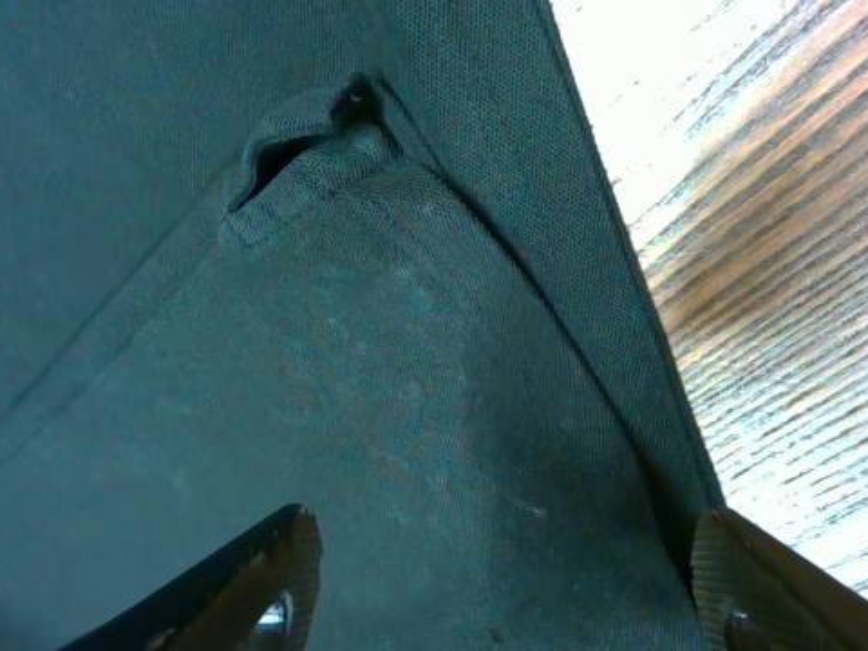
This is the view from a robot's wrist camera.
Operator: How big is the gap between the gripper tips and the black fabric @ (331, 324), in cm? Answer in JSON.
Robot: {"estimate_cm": 8.4}
